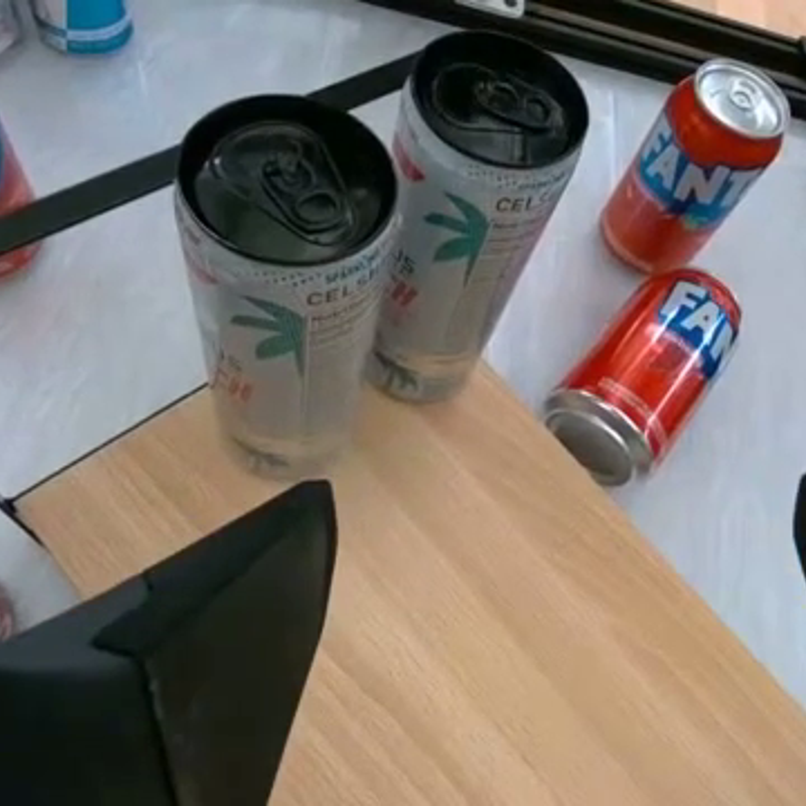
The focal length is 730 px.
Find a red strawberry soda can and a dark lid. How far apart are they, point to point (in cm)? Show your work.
Red strawberry soda can: at (623, 401), depth: about 34.4 cm
Dark lid: at (500, 97), depth: about 21.8 cm
Offset in the image plane: about 10.9 cm
Depth offset = 34.4 - 21.8 = 12.6 cm
Total distance = sqrt(offset in the image plane^2 + depth offset^2) = sqrt(10.9^2 + 12.6^2) = 16.7 cm
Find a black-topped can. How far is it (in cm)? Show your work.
Position in the image: (285, 189)
Opposite edges: (191, 286), (381, 286)
Size in pixels = 381 - 191 = 190 px
Physical size: about 5.1 cm
Depth = focal length * physical size / size in pixels = 730 * 5.1 / 190 = 19.6 cm
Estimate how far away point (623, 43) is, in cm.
54.2
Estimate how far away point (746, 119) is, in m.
0.369
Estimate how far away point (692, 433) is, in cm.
42.5
